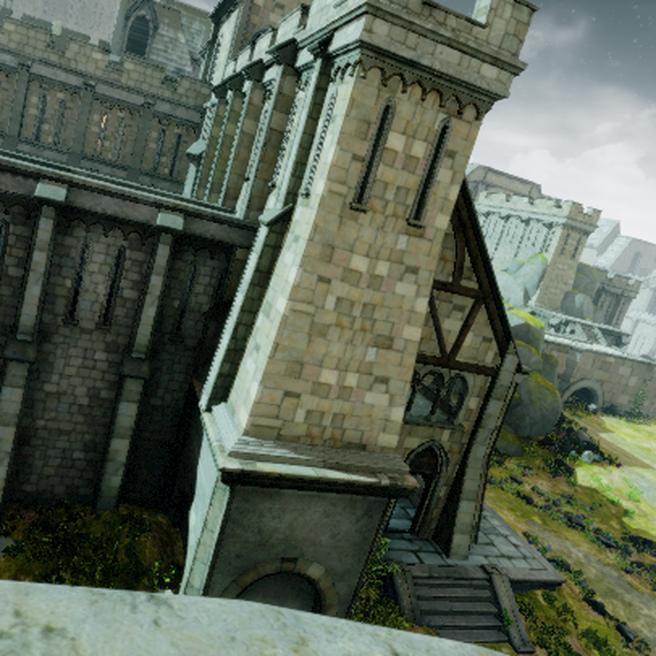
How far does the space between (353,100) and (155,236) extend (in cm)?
679

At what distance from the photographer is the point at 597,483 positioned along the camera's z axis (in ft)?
104

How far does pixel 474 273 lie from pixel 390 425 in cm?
581

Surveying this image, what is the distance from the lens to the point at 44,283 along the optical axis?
13.5m

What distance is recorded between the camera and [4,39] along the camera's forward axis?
23.1 meters

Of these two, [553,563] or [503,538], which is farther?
[553,563]

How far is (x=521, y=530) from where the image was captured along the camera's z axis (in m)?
24.8

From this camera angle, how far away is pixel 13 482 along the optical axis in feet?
49.4

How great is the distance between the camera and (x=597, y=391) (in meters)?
47.0

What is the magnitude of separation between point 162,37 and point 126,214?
36.8 m

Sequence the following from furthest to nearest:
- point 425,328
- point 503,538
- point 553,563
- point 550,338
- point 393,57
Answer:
point 550,338 → point 553,563 → point 503,538 → point 425,328 → point 393,57

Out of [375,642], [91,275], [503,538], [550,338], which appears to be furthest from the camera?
[550,338]

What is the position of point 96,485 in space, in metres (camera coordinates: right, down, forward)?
(-7.38, 4.97, 16.02)

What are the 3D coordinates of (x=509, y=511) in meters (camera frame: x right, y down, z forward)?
(8.38, 8.53, 26.63)

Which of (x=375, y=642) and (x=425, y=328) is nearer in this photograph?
(x=375, y=642)

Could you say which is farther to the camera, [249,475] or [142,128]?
[142,128]

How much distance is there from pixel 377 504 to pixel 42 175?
12.5m

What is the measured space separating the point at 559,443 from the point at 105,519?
28.5m

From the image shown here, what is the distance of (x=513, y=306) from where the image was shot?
185 ft

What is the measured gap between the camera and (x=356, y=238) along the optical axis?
1242 centimetres

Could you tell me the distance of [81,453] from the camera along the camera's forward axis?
617 inches

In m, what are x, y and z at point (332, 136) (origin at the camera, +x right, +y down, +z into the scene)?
(0.07, -4.46, 11.76)

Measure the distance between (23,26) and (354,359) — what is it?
81.1ft
